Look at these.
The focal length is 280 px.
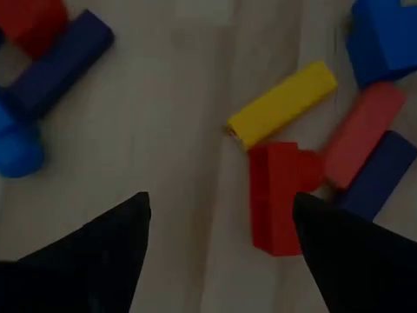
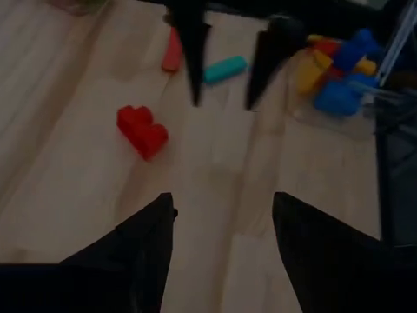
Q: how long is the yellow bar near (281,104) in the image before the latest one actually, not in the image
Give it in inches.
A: 3.1
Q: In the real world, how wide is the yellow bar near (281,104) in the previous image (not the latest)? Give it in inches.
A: 1.0
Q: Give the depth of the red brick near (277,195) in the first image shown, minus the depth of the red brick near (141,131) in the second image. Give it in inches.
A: -7.0
